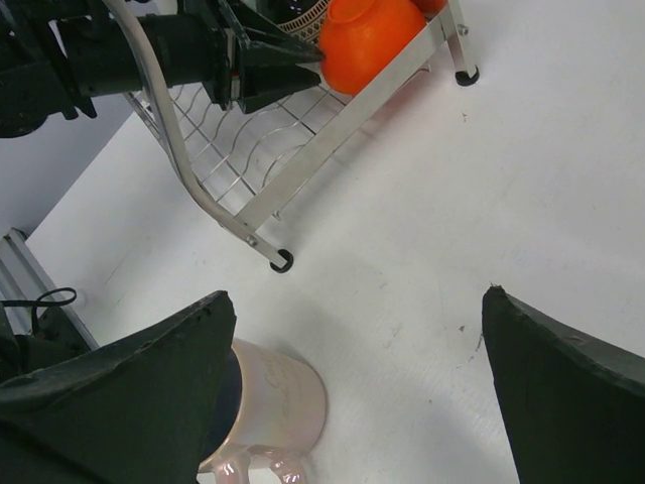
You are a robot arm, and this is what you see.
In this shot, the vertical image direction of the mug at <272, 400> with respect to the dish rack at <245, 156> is down.
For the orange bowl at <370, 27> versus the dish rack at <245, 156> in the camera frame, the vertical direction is up.
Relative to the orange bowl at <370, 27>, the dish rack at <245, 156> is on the left in the image.
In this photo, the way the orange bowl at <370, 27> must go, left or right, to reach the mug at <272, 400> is left.
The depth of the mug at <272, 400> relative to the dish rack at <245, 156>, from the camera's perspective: closer.
